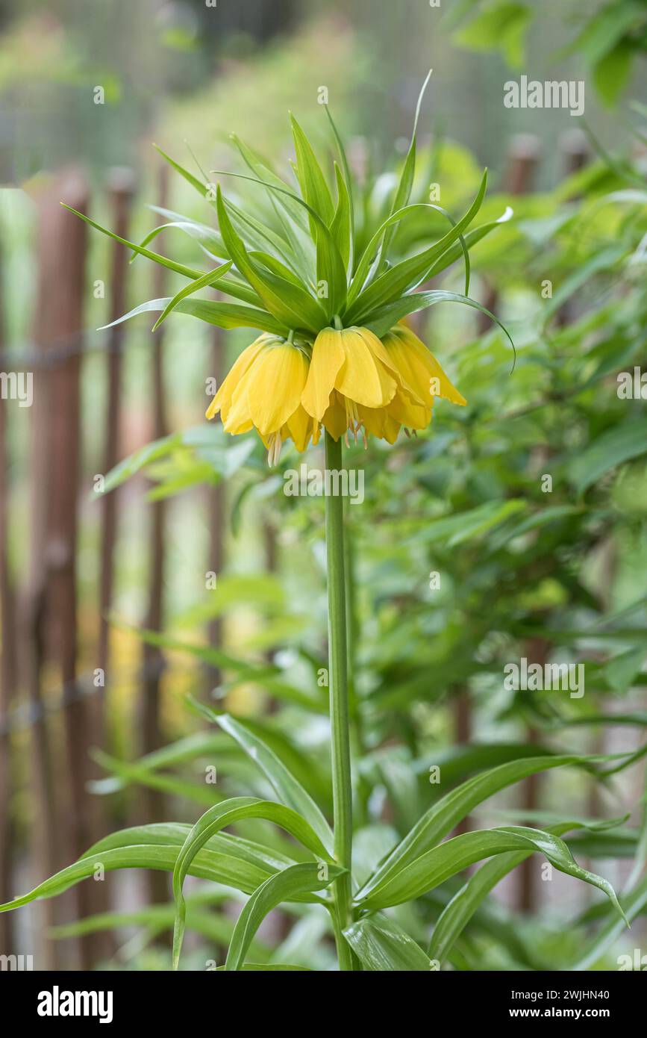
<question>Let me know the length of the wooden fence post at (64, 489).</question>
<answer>about 98 cm</answer>
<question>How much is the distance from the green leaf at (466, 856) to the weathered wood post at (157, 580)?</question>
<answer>about 123 cm</answer>
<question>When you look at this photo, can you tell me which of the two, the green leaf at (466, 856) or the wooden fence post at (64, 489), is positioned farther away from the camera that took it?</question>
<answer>the wooden fence post</answer>
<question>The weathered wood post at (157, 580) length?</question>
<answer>about 101 cm</answer>
